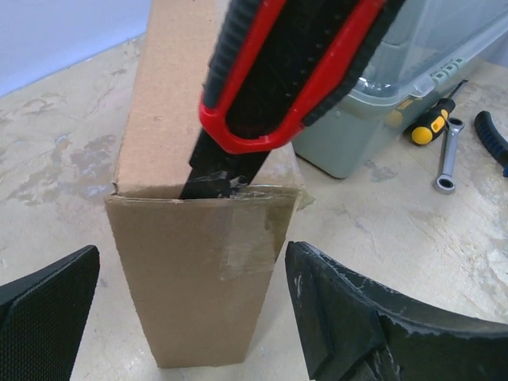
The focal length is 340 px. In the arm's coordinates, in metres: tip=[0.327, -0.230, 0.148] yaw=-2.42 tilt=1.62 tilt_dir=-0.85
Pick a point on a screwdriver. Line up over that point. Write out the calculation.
Screwdriver: at (429, 123)
Spot straight below the gripper: (196, 249)
Error right in the picture ≈ 0.246 m
Error up in the picture ≈ 0.236 m
Picture right, in the arm's axes = (cos(yaw), sin(yaw)) = (cos(-2.42), sin(-2.42)) = (-0.751, -0.661)
Picture up, in the arm's axes = (-sin(yaw), cos(yaw)) = (0.661, -0.751)
Move = error right * picture right + error up * picture up = 0.246 * (-0.751, -0.661) + 0.236 * (0.661, -0.751) = (-0.029, -0.340) m
Target = tip + move = (0.327, -0.230) + (-0.029, -0.340) = (0.298, -0.570) m
Distance to move = sqrt((-0.029)^2 + (-0.340)^2) = 0.341 m
Already lined up (within 0.02 m)? 0.341 >= 0.02, so no
